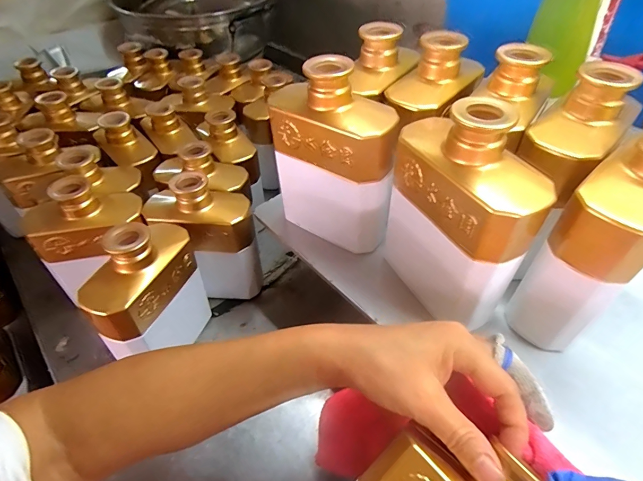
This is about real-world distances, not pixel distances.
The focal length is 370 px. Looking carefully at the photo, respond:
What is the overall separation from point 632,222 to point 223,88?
0.549m

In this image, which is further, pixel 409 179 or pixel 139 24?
pixel 139 24

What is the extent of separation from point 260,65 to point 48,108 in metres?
0.293

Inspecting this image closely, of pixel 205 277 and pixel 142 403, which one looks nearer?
pixel 142 403

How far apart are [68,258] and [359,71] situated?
1.183 feet

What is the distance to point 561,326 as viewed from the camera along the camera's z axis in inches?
10.22

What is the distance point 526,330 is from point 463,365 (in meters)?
0.103

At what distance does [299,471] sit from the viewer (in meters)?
0.330

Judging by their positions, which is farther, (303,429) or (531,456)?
(303,429)

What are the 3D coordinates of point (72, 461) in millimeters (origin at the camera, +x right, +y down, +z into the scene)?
(-156, 138, 228)

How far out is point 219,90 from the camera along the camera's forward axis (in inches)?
22.72

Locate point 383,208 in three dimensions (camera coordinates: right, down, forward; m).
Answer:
(0.056, -0.028, 0.328)

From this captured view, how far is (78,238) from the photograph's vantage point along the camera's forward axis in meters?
0.380

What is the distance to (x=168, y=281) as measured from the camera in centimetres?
34.5

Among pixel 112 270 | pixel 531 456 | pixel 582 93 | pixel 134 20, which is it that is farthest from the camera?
pixel 134 20

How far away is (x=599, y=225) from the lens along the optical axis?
20.8 cm

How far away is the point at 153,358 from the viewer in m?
0.250

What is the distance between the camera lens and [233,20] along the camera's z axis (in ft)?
2.136

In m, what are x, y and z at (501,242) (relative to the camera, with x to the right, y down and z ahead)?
(0.109, 0.001, 0.223)

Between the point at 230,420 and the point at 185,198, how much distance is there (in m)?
0.223

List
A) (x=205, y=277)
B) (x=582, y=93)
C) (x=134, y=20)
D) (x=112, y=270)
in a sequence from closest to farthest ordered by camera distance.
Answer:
(x=582, y=93), (x=112, y=270), (x=205, y=277), (x=134, y=20)

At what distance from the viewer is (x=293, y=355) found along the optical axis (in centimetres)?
23.4

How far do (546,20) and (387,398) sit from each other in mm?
392
